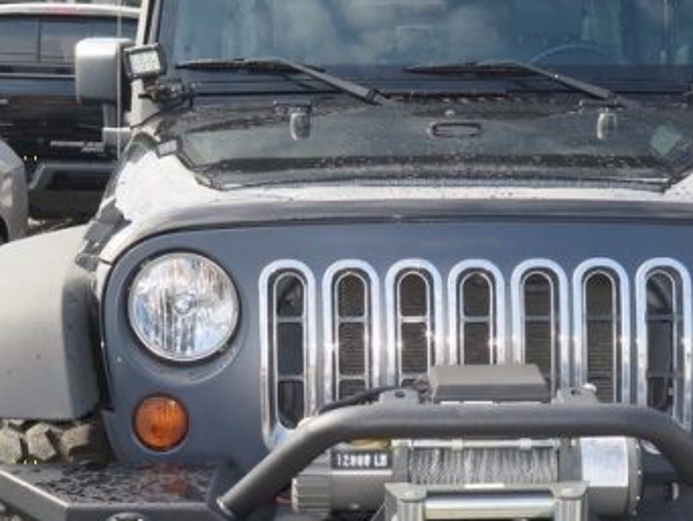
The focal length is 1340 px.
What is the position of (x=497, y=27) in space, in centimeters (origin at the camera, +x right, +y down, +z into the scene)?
(44, -68, 393)

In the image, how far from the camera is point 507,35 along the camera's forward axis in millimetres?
3920

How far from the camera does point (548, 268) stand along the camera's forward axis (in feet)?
8.54

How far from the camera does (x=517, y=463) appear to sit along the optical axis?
2407 mm

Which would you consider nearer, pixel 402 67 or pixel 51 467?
pixel 51 467

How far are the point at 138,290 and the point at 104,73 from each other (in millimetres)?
1609

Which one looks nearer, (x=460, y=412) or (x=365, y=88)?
(x=460, y=412)

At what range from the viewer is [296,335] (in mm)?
2644

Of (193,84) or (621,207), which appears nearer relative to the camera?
(621,207)

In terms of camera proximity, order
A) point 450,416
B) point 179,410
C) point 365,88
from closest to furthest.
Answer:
point 450,416 < point 179,410 < point 365,88

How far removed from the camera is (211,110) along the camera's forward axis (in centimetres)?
378

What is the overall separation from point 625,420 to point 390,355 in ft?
1.80

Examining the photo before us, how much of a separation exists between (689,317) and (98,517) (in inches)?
46.4

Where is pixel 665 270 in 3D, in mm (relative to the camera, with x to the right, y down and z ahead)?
(625, 19, 2591)

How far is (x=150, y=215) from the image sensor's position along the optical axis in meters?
2.69

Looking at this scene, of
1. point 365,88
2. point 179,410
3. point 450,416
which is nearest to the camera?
point 450,416

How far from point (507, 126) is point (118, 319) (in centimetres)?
120

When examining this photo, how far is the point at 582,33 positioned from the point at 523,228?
146 centimetres

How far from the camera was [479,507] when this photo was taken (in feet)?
7.52

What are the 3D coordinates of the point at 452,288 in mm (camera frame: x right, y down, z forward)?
(208, 56, 2601)

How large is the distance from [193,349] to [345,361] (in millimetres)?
297

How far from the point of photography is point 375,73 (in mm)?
3861

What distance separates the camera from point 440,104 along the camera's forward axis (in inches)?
146
